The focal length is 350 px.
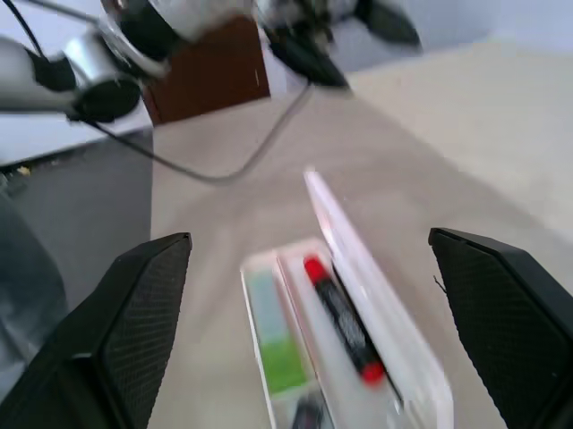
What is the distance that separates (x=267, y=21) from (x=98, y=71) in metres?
0.161

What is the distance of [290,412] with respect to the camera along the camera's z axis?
0.774ft

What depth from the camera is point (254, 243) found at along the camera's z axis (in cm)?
37.5

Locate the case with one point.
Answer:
(406, 358)

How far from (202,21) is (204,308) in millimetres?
258

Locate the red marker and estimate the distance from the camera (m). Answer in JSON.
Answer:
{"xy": [343, 320], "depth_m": 0.279}

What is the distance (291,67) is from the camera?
0.953ft

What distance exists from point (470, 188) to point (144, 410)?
39.7cm

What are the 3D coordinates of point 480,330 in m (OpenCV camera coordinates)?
(0.045, 0.026, 0.079)

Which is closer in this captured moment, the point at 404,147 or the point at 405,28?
the point at 405,28

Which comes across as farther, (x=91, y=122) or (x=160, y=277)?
(x=91, y=122)

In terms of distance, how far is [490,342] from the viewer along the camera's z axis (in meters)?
0.075

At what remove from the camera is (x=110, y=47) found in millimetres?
323

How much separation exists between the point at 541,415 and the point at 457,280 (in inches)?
1.33

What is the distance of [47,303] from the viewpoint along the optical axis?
83.3 cm

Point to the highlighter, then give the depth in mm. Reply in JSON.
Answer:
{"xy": [273, 348], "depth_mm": 275}

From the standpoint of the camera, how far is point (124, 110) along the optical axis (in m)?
0.357

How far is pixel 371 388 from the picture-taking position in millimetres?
238

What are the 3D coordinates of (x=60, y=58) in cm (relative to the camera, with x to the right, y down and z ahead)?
(-20.1, -14.2, 31.9)

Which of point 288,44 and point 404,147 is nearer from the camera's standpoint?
point 288,44
